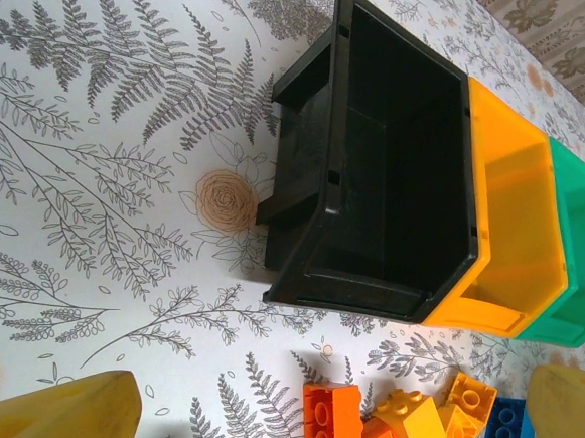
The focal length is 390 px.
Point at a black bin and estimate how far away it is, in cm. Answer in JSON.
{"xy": [370, 216], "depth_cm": 30.4}
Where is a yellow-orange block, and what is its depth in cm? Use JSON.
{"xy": [410, 413], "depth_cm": 25.1}
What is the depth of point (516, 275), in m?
0.34
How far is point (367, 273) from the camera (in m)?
0.29
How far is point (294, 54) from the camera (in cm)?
29.7
